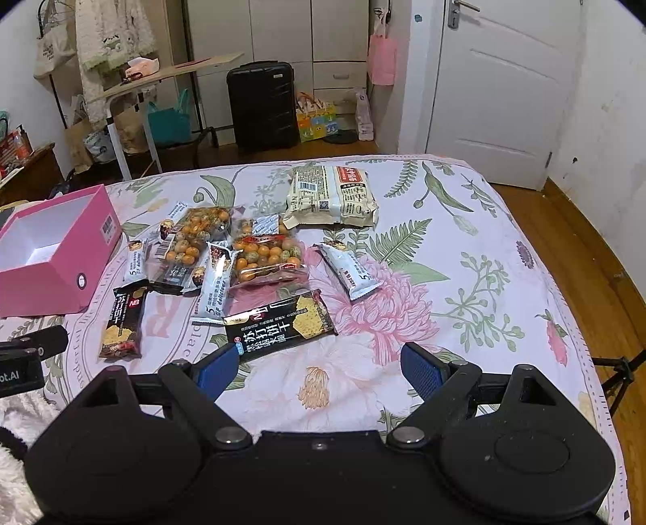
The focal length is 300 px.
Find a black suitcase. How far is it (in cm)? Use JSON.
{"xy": [261, 88], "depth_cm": 135.0}
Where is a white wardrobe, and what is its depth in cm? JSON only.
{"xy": [321, 37], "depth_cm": 134.3}
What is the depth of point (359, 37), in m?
1.362
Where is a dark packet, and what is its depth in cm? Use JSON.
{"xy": [286, 323], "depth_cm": 32.2}
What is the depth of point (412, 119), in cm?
121.2
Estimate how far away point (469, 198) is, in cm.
49.5
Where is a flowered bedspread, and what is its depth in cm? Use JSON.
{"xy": [465, 288], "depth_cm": 35.6}
